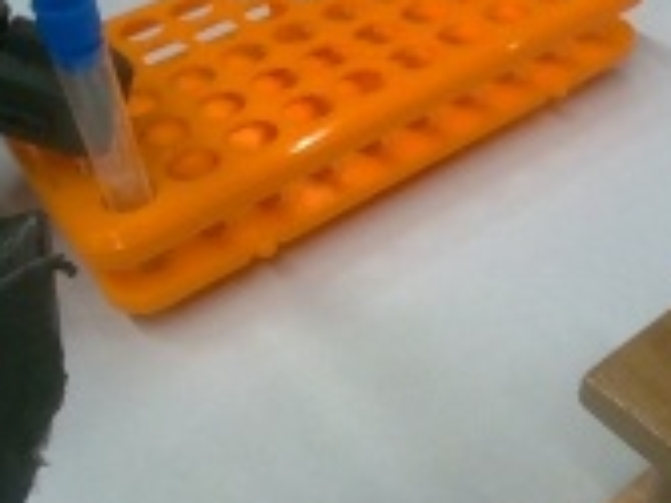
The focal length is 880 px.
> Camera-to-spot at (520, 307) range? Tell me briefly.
That's 287mm.
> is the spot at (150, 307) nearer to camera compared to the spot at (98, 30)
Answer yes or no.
no
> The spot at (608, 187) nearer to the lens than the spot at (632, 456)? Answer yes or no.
no
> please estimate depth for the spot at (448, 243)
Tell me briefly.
311mm, roughly.
